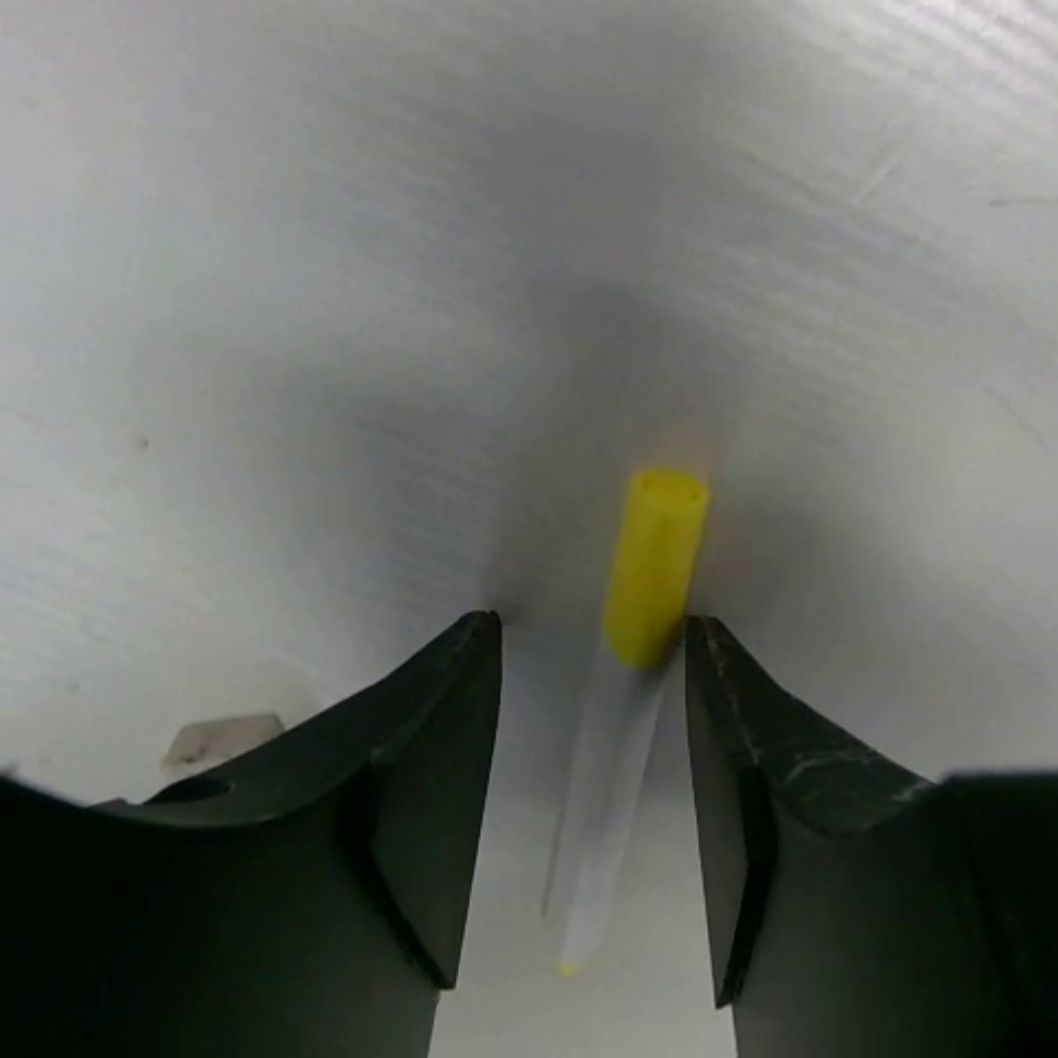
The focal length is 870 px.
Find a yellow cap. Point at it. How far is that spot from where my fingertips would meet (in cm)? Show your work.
Where the fingertips would meet: at (589, 635), depth ≈ 14.9 cm
Yellow cap: at (668, 501), depth ≈ 13.1 cm
Forward = object depth - fingertip depth = 13.1 - 14.9 = -1.8 cm
Right of the fingertips ≈ 1.3 cm
Down from the fingertips ≈ -2.2 cm
Total distance = sqrt(forward^2 + right^2 + down^2) = sqrt((-1.8)^2 + 1.3^2 + (-2.2)^2) = 3.1 cm
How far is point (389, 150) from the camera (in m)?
0.112
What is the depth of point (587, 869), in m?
0.183
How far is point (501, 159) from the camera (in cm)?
11.2
